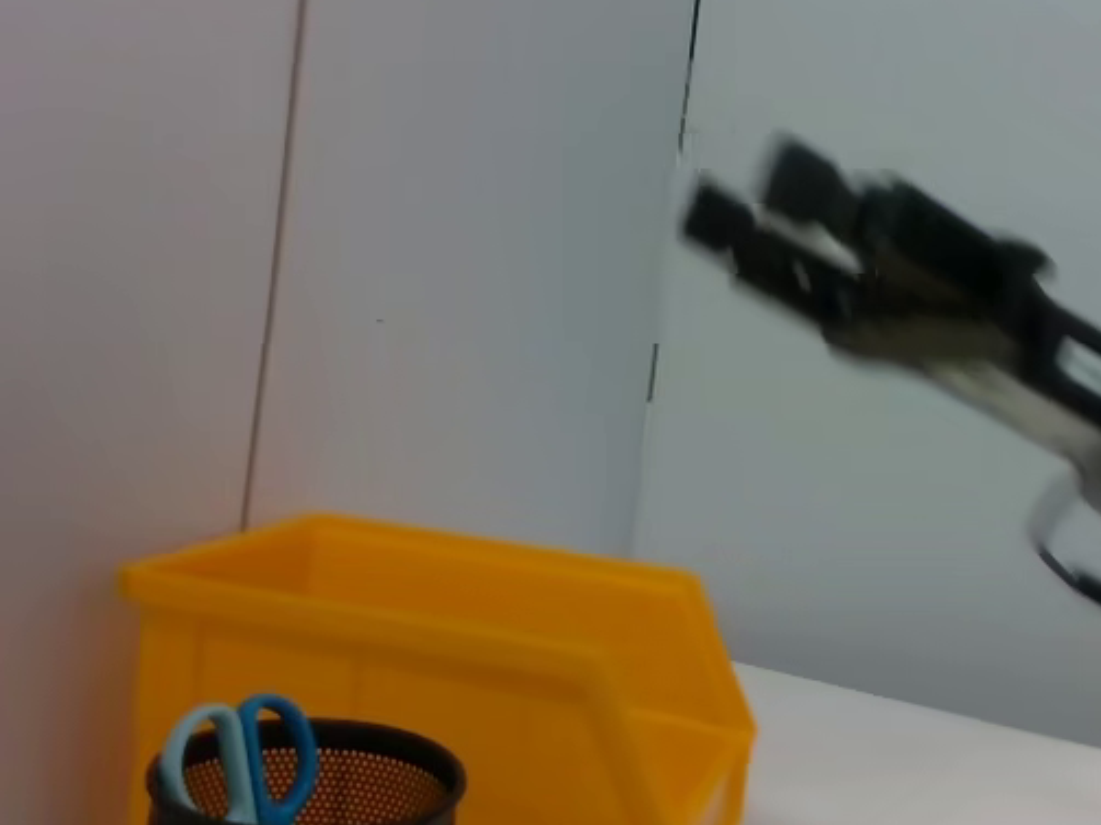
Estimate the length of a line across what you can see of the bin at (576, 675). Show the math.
True size: about 23.2 cm
Edges: (138, 675), (734, 675)
Apparent size = 734 - 138 = 596 px
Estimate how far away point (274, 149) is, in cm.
55.3
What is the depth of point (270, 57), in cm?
54.4
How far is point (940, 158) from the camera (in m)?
0.891
